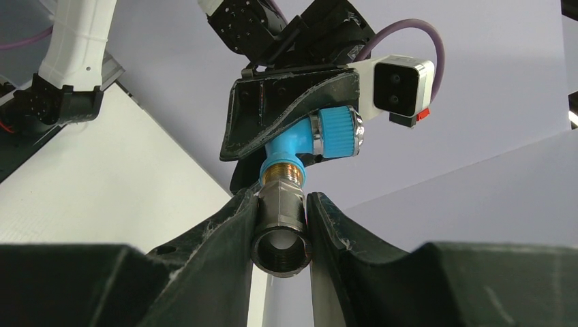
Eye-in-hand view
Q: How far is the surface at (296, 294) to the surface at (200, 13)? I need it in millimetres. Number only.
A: 794
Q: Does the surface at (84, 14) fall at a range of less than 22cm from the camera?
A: no
